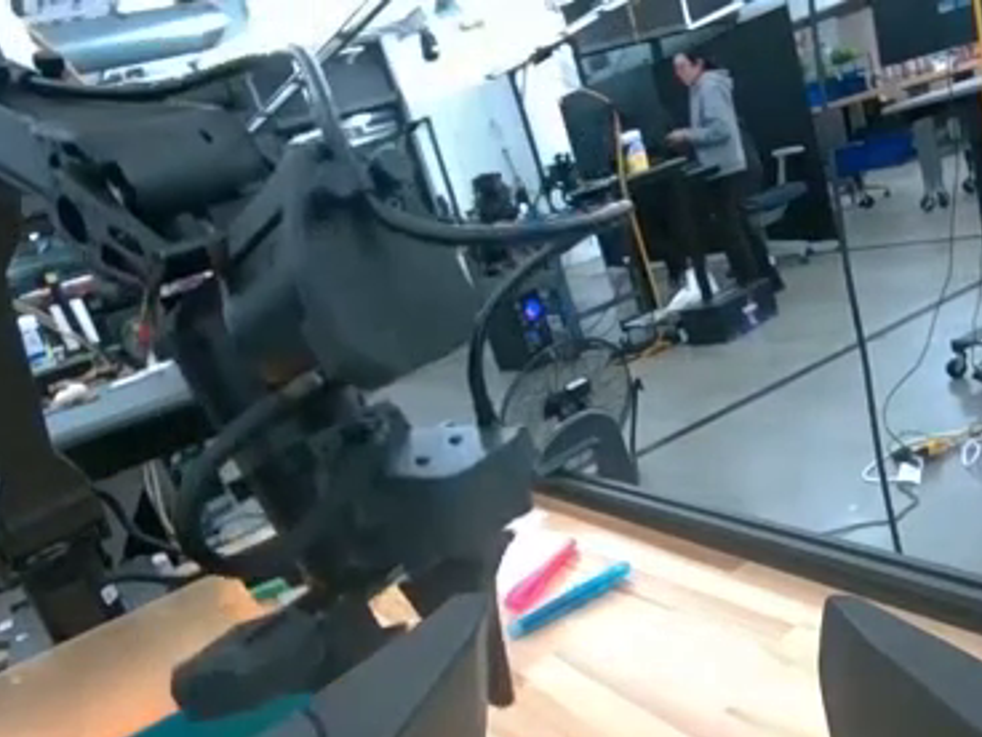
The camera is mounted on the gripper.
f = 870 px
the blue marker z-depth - 21.7 inches
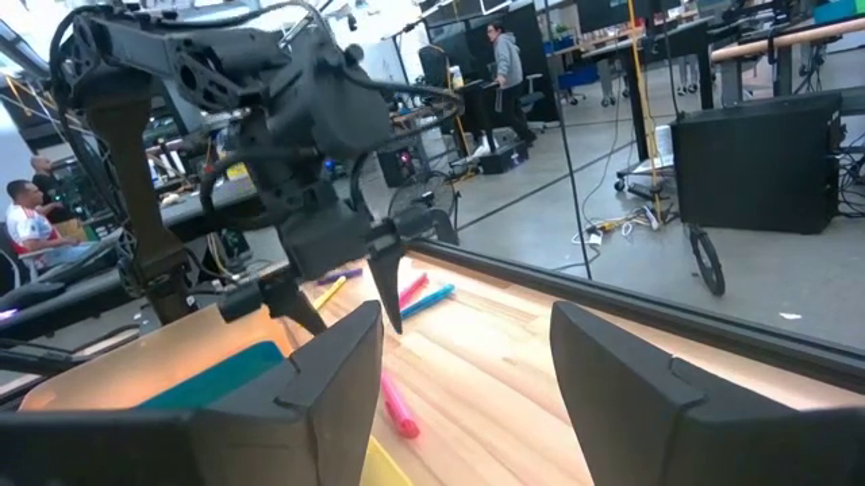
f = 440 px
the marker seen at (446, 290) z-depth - 21.7 inches
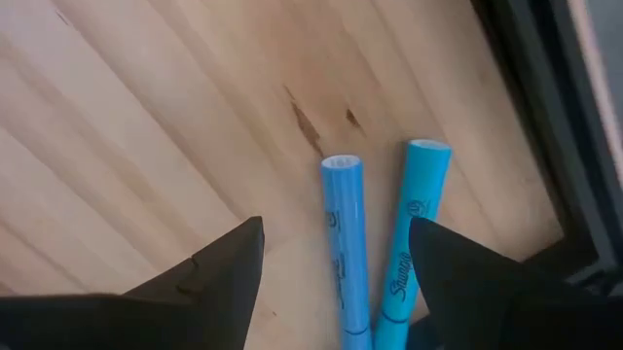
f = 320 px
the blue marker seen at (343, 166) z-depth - 5.1 inches
